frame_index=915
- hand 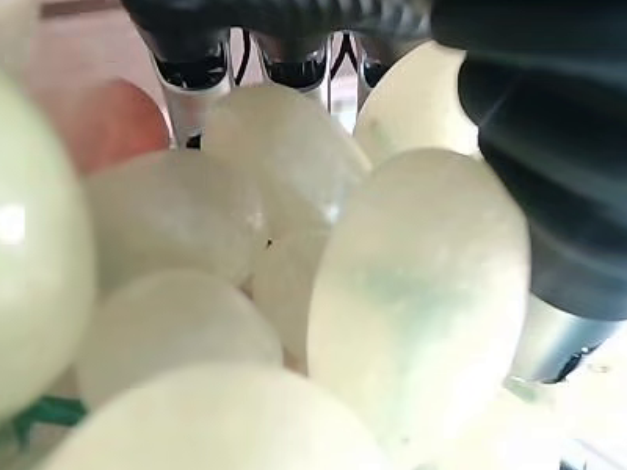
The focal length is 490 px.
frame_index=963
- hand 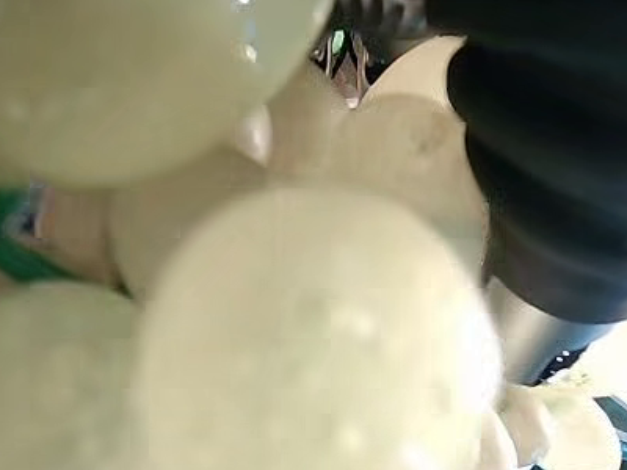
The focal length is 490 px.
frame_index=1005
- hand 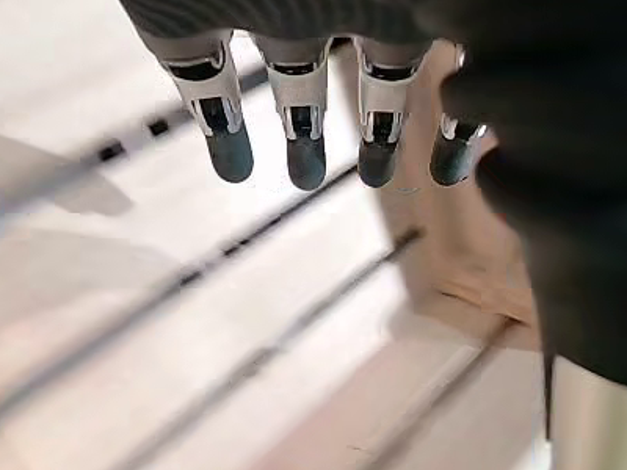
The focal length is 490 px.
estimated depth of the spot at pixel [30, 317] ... 20.6 centimetres.
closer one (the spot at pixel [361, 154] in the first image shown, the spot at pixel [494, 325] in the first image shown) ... The spot at pixel [494, 325] in the first image shown.
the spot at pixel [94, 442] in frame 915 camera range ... 6.8 centimetres.
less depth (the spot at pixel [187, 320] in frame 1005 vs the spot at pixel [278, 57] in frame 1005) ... The spot at pixel [278, 57] in frame 1005.
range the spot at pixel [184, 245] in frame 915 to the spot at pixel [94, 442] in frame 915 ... 3.5 centimetres.
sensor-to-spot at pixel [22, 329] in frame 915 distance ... 7.3 centimetres.
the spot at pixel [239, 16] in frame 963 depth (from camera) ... 5.3 centimetres.
